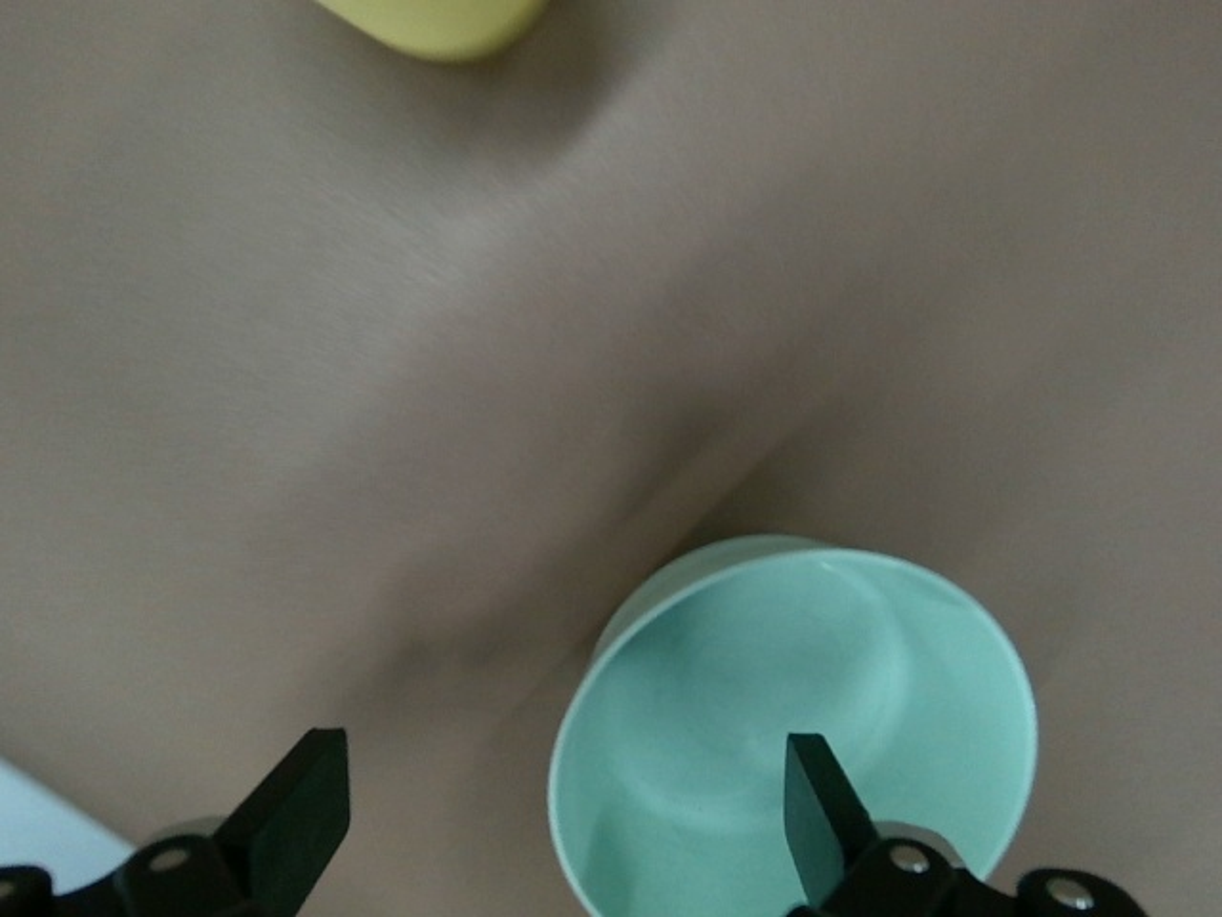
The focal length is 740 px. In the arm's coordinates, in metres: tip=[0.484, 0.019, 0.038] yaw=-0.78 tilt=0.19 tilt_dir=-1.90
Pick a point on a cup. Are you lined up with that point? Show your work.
Cup: at (766, 639)
Spot straight below the gripper: (569, 713)
Error right in the picture ≈ 0.059 m
Error up in the picture ≈ -0.002 m
Picture right, in the arm's axes = (cos(yaw), sin(yaw)) = (cos(-0.78), sin(-0.78)) = (0.711, -0.703)
Picture up, in the arm's axes = (-sin(yaw), cos(yaw)) = (0.703, 0.711)
Move = error right · picture right + error up · picture up = 0.059 · (0.711, -0.703) + (-0.002) · (0.703, 0.711) = (0.041, -0.043) m
Target = tip + move = (0.484, 0.019) + (0.041, -0.043) = (0.525, -0.024) m
Distance to move = √(0.041² + (-0.043)²) = 0.059 m
Lined up (within 0.02 m)? 0.059 ≥ 0.02, so no
